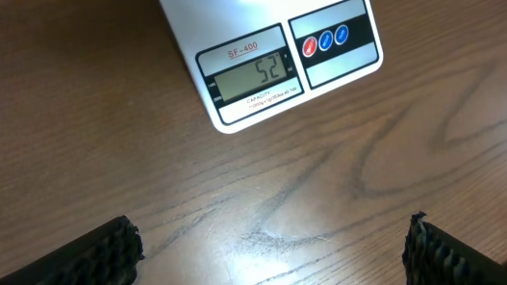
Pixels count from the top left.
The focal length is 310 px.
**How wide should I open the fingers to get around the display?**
1.9 cm.

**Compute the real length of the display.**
5.1 cm.

